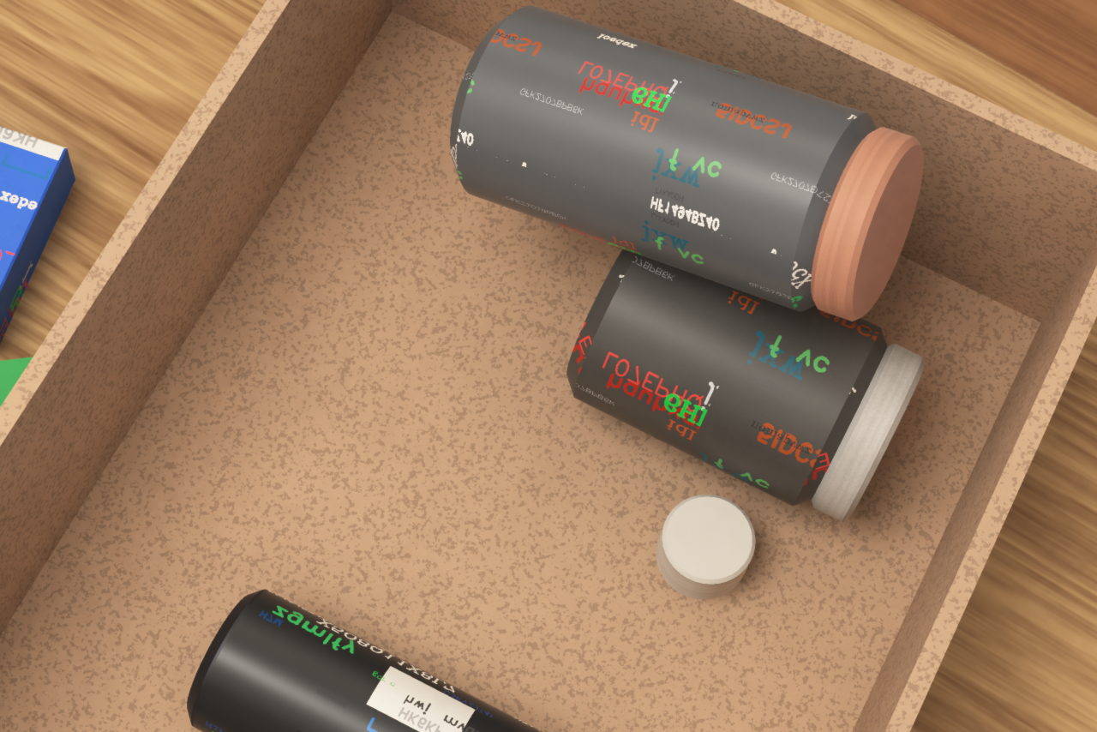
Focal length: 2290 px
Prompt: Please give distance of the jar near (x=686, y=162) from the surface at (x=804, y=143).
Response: 3.9 centimeters

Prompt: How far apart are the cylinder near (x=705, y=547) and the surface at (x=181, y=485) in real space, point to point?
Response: 19.4 centimeters

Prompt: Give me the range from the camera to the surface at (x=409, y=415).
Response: 85.9 centimeters

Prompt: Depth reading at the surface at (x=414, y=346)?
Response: 86.9 centimeters

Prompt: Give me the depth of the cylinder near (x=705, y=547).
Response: 82.4 centimeters

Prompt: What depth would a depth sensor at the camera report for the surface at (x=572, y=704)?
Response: 82.1 centimeters

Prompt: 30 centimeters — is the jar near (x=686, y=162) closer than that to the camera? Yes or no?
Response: No

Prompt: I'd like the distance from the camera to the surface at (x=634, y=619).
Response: 83.5 centimeters

